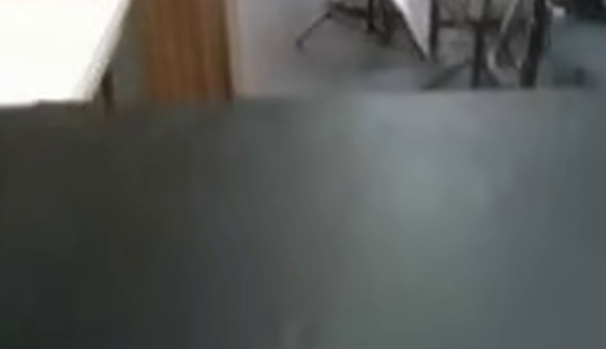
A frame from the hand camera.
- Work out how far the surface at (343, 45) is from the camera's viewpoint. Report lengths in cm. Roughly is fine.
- roughly 348 centimeters
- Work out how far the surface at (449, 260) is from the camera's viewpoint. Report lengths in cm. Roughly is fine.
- roughly 41 centimeters
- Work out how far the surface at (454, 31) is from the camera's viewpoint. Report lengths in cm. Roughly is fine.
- roughly 358 centimeters
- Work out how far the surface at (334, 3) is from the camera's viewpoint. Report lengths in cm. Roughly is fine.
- roughly 384 centimeters
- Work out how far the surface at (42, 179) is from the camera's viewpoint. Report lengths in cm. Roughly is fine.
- roughly 50 centimeters
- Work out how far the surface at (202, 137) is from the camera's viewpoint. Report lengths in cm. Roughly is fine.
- roughly 56 centimeters
